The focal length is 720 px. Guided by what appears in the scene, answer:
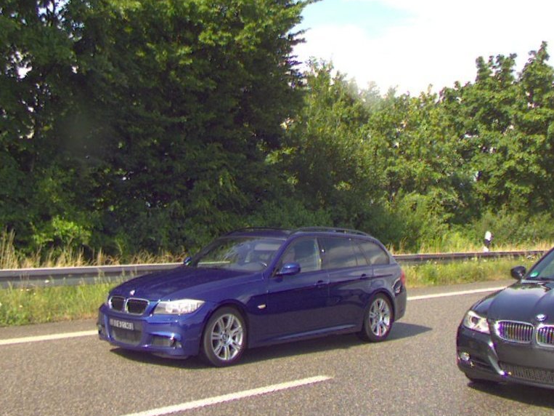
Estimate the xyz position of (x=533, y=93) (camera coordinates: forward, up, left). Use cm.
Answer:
(3378, 474, -1087)

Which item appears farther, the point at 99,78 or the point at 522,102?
the point at 522,102

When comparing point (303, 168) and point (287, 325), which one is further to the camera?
point (303, 168)

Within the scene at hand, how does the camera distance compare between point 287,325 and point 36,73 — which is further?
point 36,73

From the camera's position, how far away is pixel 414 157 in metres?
30.1

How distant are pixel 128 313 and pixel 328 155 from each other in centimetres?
1801

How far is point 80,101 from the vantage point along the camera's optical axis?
610 inches

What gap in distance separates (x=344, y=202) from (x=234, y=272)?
574 inches

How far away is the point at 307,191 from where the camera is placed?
2364 centimetres

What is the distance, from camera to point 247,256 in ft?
32.6

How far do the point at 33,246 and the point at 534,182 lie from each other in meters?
23.8

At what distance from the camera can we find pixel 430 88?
30992 mm

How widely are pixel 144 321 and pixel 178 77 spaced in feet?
30.8

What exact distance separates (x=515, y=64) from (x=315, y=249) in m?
29.0

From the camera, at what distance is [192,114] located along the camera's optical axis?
17724mm

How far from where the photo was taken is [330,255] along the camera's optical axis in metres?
9.06

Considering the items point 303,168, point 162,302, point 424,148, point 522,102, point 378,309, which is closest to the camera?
point 162,302

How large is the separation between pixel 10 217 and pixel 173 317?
26.4 ft

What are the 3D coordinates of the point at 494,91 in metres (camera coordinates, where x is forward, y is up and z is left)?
(33.45, 4.84, -9.21)

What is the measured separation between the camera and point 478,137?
1345 inches

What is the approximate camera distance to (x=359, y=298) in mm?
9196

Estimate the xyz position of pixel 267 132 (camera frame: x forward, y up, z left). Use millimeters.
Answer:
(23634, 2352, 361)

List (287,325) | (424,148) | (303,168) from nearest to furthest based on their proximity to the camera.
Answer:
(287,325)
(303,168)
(424,148)
